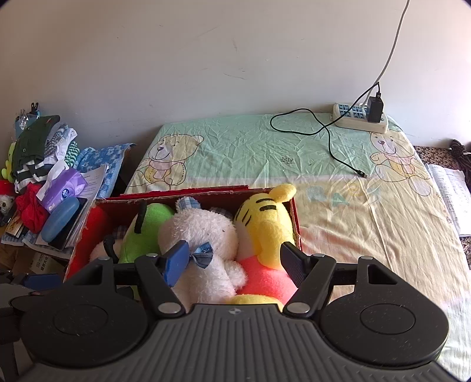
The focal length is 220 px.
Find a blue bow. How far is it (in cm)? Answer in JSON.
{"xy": [203, 250], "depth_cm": 19.3}
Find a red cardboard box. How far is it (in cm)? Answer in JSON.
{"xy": [85, 235], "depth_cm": 26.1}
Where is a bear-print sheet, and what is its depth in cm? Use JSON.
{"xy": [324, 191], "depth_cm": 41.4}
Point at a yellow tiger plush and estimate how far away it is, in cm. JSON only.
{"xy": [265, 223], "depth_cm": 19.5}
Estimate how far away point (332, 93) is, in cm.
56.4
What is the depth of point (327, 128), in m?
0.555
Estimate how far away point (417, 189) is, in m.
0.376
